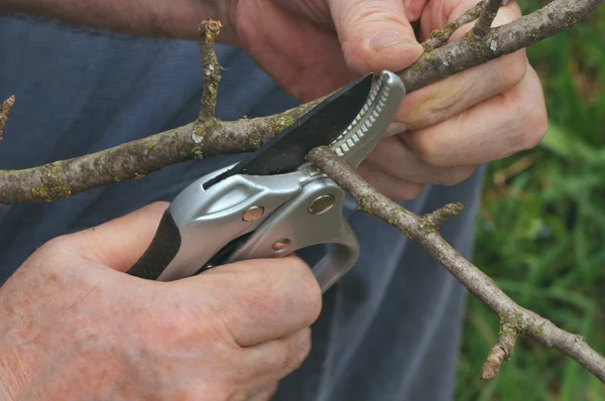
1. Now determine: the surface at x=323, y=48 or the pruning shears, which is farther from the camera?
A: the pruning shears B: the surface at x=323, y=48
B
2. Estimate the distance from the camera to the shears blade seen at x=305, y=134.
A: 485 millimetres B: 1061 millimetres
A
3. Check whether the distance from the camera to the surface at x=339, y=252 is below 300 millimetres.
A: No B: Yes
A
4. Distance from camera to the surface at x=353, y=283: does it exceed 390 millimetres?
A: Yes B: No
A
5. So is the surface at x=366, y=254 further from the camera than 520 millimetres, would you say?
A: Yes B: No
A
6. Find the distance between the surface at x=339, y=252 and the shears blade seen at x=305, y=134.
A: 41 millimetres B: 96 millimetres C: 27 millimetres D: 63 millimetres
B
